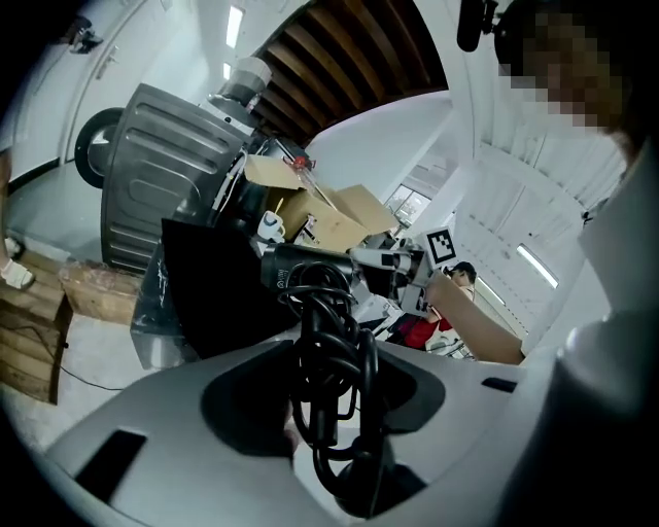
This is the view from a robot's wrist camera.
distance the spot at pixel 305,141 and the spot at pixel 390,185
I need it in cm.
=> 174.9 cm
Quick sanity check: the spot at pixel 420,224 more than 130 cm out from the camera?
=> Yes
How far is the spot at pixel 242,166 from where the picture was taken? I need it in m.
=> 0.569 m
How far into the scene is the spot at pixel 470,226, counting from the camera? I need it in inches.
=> 105.8 in
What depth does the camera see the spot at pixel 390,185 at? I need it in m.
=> 1.153 m
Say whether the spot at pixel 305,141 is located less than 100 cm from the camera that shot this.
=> No
